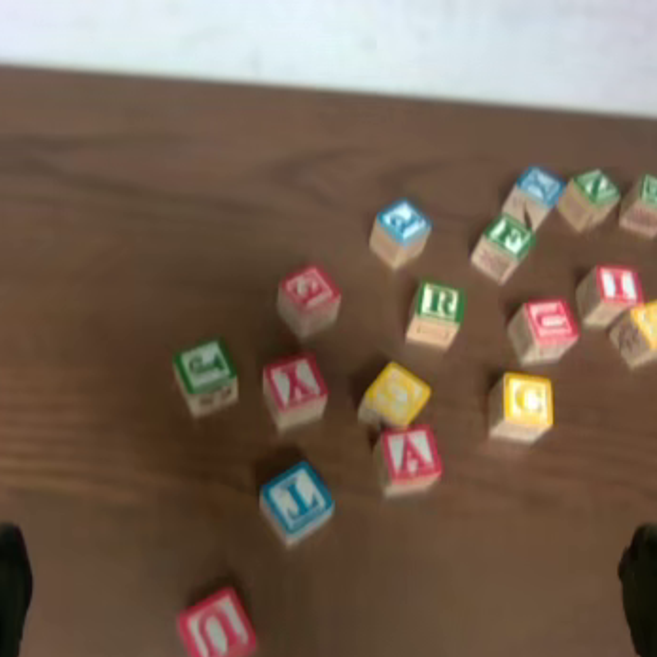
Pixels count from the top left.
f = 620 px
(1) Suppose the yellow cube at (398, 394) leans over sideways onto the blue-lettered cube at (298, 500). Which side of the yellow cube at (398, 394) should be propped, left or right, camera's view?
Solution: left
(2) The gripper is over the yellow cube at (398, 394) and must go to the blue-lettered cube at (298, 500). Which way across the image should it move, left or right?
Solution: left
